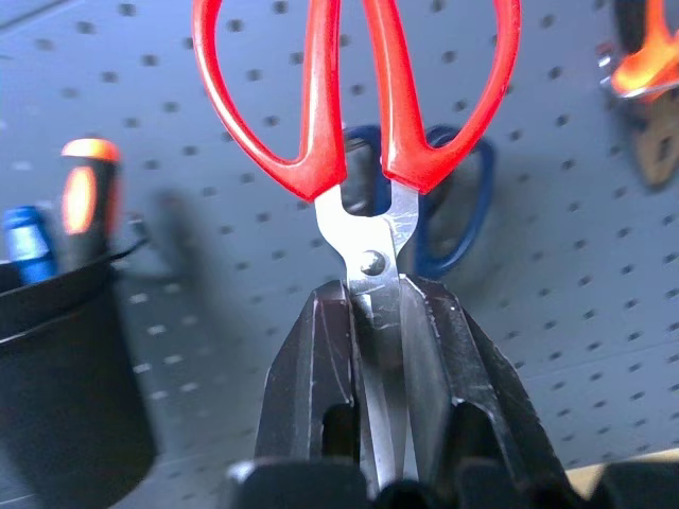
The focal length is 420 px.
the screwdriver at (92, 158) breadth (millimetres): 25
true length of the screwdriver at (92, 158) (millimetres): 56
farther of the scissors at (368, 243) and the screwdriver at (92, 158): screwdriver
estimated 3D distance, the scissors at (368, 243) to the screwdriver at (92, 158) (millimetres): 151
